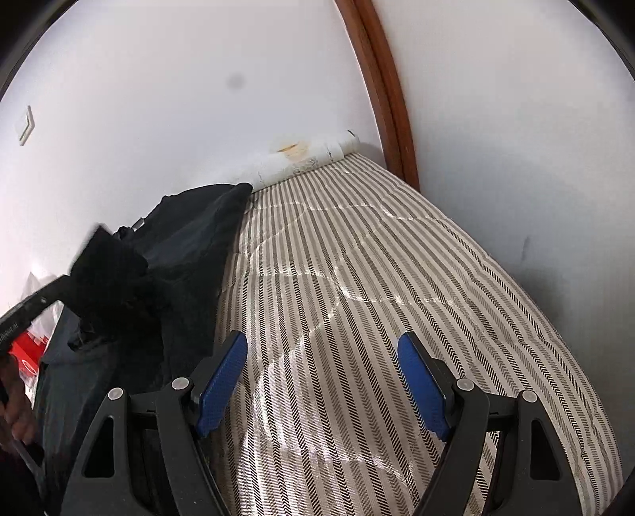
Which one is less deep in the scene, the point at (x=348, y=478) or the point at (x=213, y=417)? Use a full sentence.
Depth-wise, of the point at (x=348, y=478) and the point at (x=213, y=417), the nearer is the point at (x=213, y=417).
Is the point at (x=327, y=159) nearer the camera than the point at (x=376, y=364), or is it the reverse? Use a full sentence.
Comparing the point at (x=327, y=159) and the point at (x=376, y=364), the smaller distance from the camera belongs to the point at (x=376, y=364).
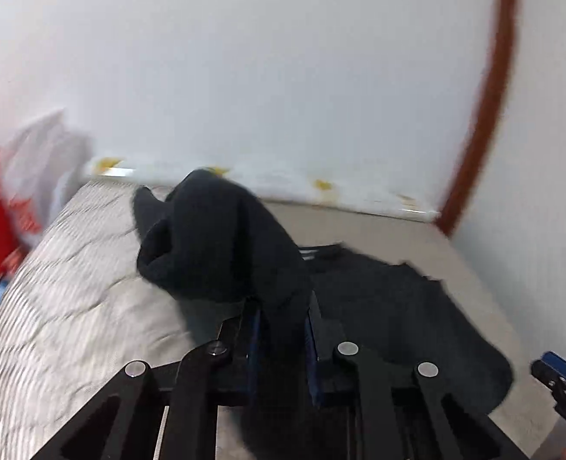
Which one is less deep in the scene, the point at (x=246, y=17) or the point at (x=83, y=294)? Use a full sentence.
Depth-wise, of the point at (x=246, y=17) and the point at (x=83, y=294), the nearer is the point at (x=83, y=294).
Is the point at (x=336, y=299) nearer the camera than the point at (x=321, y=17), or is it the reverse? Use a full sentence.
Comparing the point at (x=336, y=299) and the point at (x=321, y=17), the smaller distance from the camera belongs to the point at (x=336, y=299).
